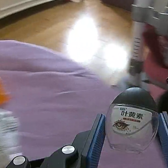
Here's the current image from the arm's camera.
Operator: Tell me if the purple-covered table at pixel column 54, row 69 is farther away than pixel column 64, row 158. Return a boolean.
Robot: True
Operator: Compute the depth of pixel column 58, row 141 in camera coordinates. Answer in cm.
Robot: Its depth is about 20.5 centimetres.
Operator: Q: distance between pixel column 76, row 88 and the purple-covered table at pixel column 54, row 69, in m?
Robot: Close to 0.059 metres.
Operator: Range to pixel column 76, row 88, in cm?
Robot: 27.1 centimetres.
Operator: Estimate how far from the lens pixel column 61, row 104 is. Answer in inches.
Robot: About 9.8 inches from the camera.
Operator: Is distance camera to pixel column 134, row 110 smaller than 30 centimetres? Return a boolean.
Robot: True
